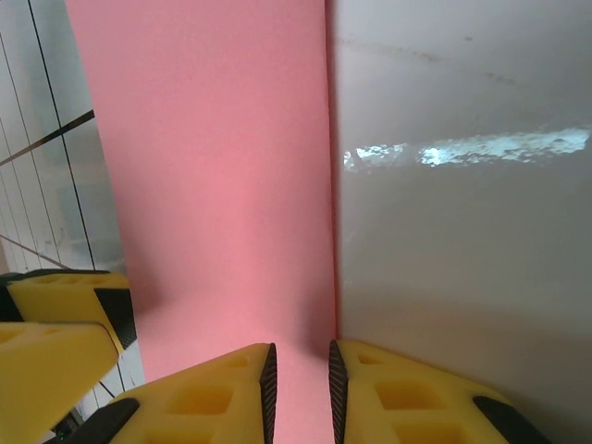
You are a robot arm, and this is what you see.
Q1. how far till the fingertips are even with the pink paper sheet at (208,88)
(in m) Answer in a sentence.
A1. Along the gripper's pointing direction, the pink paper sheet at (208,88) lies ahead of the fingertips by 0.036 meters.

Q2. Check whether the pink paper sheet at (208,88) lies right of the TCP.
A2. No.

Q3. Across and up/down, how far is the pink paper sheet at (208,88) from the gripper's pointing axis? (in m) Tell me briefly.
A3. Go 0.026 meters left and 0.062 meters up.

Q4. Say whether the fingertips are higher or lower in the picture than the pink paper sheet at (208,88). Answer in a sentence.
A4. In the picture, the fingertips appear lower than the pink paper sheet at (208,88).

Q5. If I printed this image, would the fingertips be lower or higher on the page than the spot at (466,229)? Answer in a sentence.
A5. In the image, the fingertips appear lower than the spot at (466,229).

